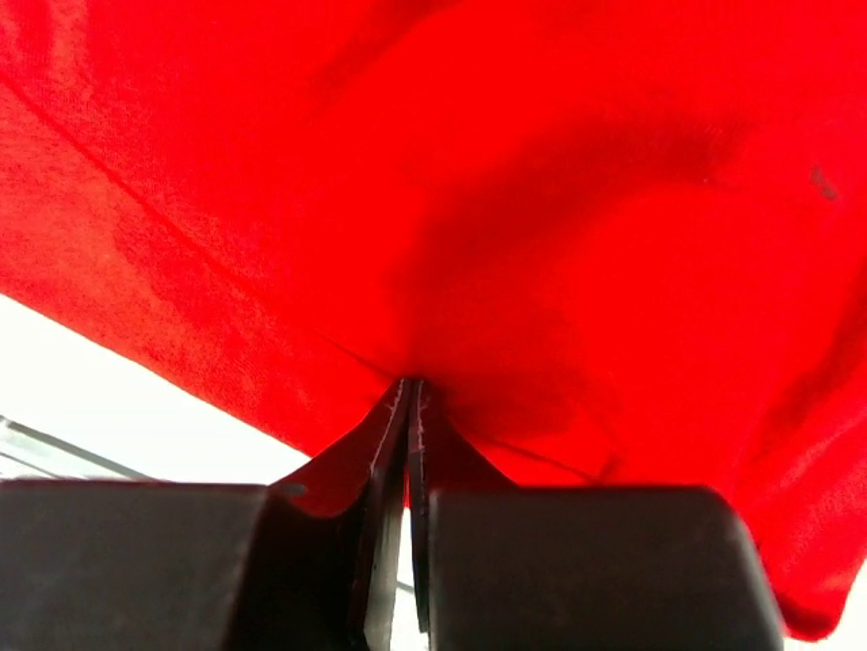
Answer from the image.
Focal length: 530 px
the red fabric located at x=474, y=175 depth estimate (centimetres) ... 11
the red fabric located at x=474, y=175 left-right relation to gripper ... right
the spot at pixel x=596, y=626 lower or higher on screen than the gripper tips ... lower
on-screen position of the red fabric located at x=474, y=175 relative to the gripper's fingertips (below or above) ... above
